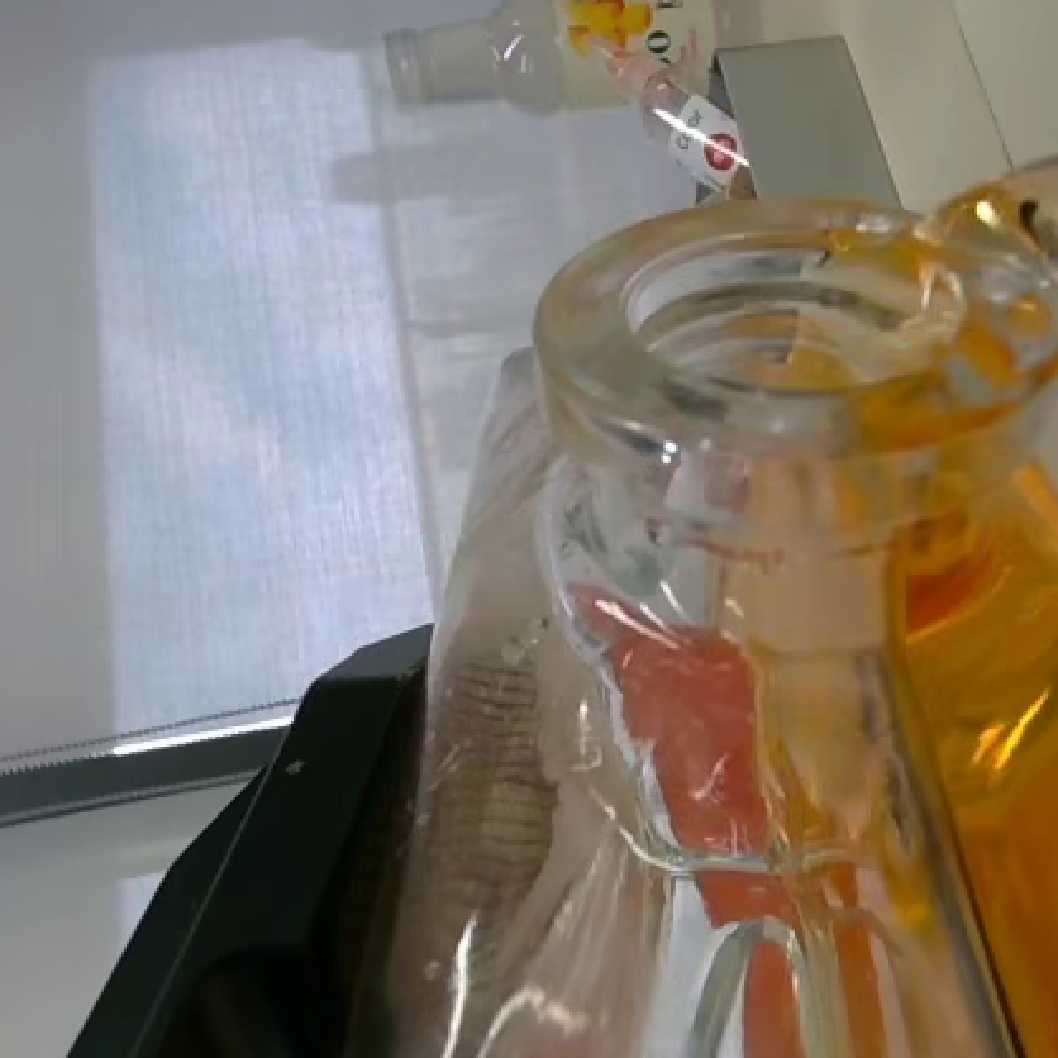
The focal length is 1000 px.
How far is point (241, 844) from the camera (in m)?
0.064
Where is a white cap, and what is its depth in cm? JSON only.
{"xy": [441, 64], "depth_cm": 51.9}
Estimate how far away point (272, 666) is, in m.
0.681
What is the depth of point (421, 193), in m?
0.703
